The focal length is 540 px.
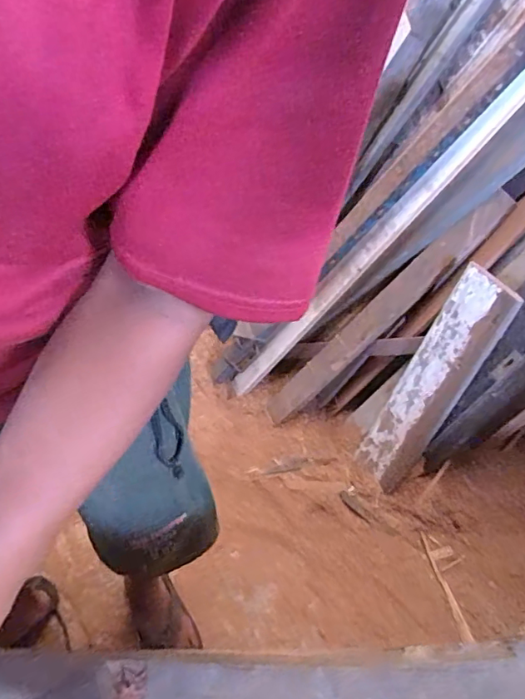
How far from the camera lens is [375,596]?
124.9 centimetres

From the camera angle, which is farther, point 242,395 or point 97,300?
point 242,395

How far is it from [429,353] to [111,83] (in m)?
1.109

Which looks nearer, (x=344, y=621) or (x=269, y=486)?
(x=344, y=621)

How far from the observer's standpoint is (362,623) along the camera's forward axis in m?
1.200

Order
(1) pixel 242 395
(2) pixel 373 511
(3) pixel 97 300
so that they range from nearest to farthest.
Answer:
1. (3) pixel 97 300
2. (2) pixel 373 511
3. (1) pixel 242 395

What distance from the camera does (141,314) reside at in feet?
0.987

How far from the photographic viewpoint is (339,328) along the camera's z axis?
138.1 cm

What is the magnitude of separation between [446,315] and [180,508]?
737 mm

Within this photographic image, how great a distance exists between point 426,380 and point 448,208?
1.304ft

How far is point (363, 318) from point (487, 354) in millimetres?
334

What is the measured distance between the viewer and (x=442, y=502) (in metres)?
1.340

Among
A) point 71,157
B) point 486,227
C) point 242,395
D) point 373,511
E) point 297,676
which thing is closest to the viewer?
point 71,157

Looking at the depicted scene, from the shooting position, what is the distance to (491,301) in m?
1.067

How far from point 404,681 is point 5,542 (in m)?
0.303

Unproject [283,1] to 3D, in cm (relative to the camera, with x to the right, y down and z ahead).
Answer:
(0.6, -10.8, 16.1)

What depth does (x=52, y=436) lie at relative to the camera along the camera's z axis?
303 millimetres

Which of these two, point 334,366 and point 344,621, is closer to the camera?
point 344,621

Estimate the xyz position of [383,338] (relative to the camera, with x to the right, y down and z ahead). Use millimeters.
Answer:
(297, -28, 1308)

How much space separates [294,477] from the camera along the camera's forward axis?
1.387 m

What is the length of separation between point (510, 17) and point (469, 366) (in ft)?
2.659

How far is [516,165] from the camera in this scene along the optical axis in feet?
3.595

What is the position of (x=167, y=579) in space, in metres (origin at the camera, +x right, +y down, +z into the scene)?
(-0.208, 0.505, 1.209)
